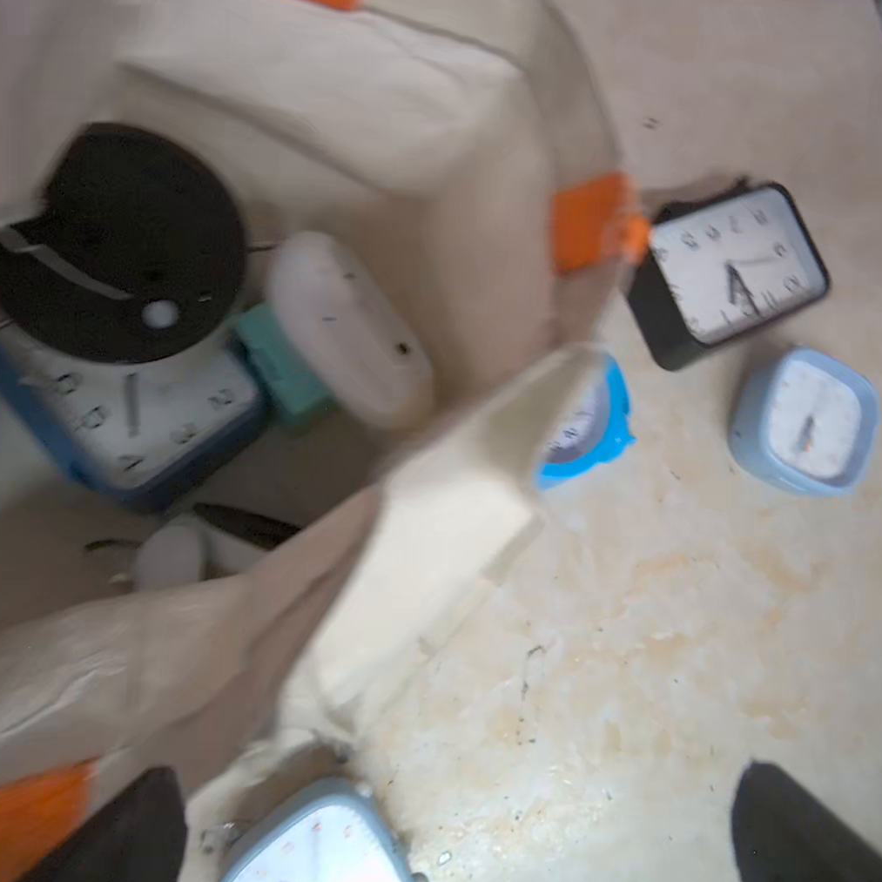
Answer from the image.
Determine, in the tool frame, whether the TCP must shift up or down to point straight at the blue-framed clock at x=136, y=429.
down
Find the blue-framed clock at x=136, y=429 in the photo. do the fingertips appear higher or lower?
lower
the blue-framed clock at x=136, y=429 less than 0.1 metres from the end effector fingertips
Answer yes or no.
no
